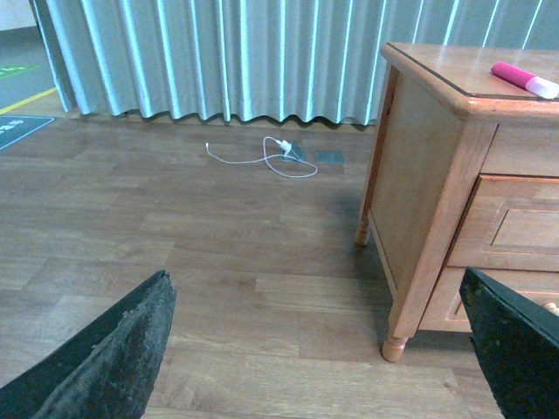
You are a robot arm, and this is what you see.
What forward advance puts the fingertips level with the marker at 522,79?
About 34.6 cm, forward only.
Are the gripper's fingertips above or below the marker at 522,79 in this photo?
In the photo, the gripper's fingertips are below the marker at 522,79.
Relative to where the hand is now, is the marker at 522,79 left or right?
Easy: right.
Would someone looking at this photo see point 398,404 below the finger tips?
Yes.
